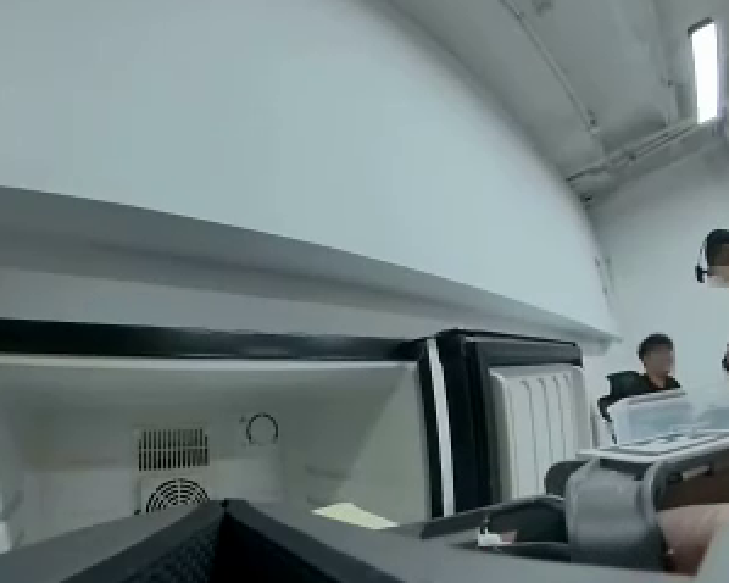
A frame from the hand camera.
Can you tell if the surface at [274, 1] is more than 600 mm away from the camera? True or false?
true

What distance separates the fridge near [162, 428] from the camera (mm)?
That's 357 mm.

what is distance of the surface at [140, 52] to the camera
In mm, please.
About 515 mm.

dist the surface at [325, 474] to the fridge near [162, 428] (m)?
It's about 0.205 m.

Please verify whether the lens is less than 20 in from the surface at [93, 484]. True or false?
true

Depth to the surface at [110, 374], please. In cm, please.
That's 18.9 cm.

